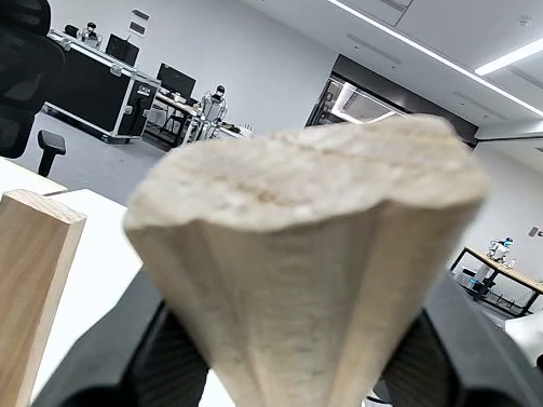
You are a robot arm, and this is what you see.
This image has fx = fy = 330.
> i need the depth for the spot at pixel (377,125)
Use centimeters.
5.6 centimeters.
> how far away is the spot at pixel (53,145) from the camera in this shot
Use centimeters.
129.9 centimeters.
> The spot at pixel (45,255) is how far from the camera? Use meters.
0.172 meters.
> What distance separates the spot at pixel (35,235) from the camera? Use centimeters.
17.2 centimeters.
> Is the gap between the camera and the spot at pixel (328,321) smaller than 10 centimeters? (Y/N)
Y.
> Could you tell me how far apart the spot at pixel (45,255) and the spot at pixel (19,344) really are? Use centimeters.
4.9 centimeters.
